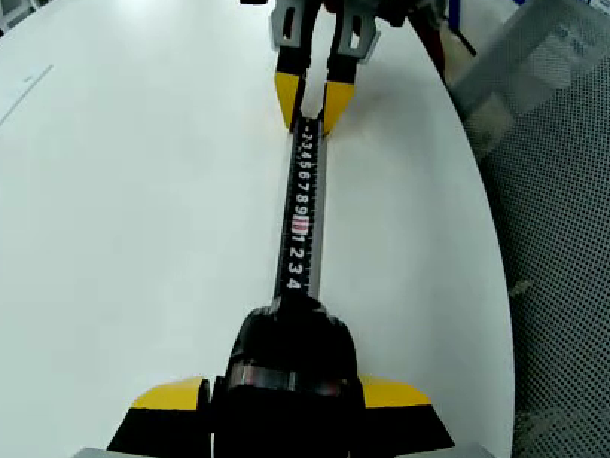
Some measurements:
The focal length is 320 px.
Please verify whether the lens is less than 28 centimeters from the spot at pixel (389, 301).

Yes.

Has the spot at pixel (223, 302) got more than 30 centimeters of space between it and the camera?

No.

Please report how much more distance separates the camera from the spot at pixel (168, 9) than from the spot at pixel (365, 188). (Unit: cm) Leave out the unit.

19.9

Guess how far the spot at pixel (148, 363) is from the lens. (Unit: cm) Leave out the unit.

15.7

